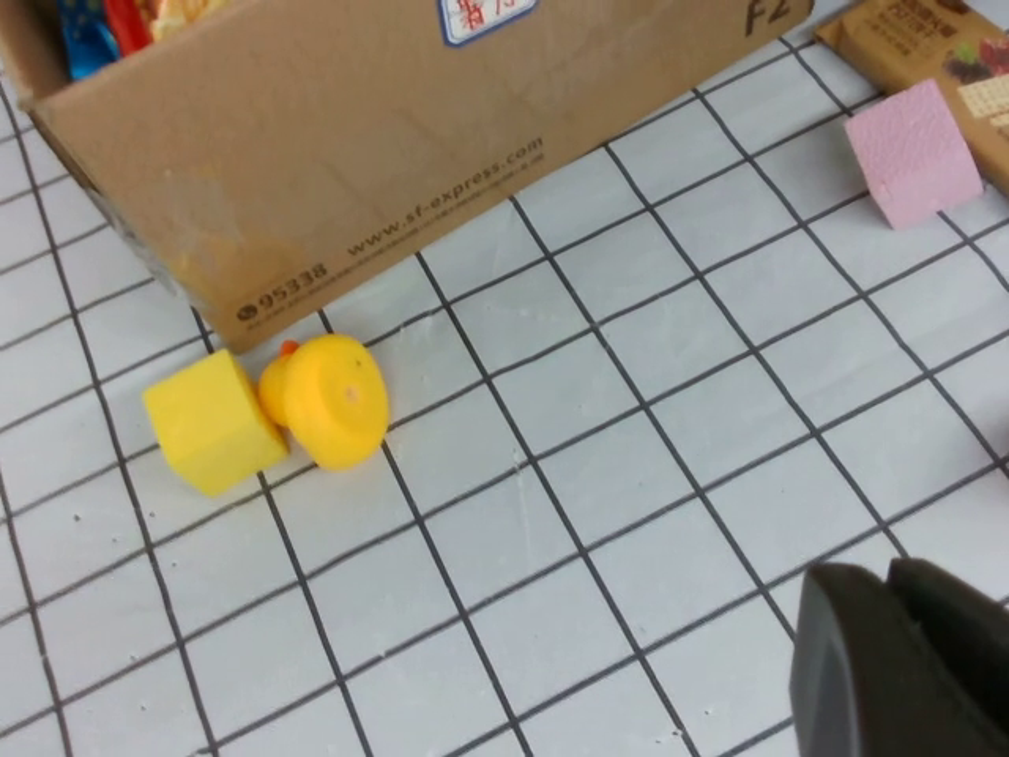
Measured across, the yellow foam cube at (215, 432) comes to 3.8 centimetres.
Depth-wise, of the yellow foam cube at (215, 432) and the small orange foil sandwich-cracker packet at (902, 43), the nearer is the yellow foam cube.
